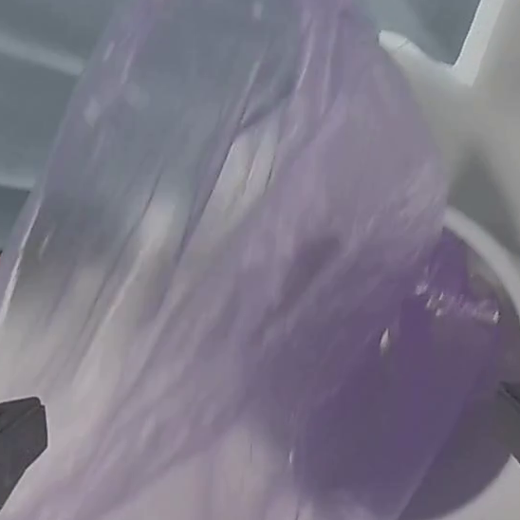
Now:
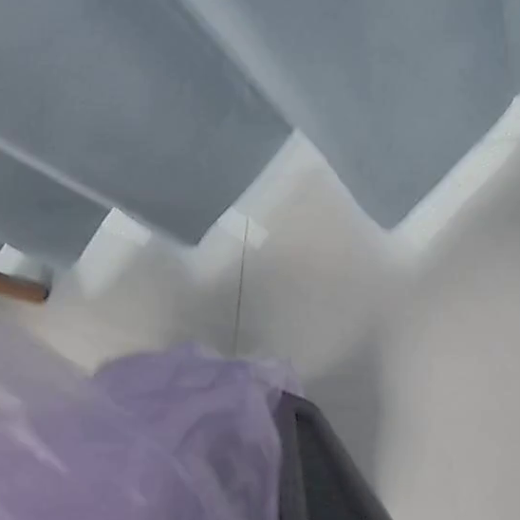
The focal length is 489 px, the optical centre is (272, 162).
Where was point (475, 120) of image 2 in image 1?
out of view
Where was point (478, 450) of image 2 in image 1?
out of view
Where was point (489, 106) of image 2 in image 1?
out of view
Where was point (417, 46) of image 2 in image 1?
out of view
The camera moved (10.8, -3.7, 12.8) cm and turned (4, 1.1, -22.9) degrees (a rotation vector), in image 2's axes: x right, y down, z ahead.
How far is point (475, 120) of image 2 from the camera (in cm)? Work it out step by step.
Same point in image 1: out of view, so can't triangulate
Depth ≈ 33.4 cm
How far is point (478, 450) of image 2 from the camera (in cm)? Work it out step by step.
Same point in image 1: out of view, so can't triangulate
Depth ≈ 30.2 cm
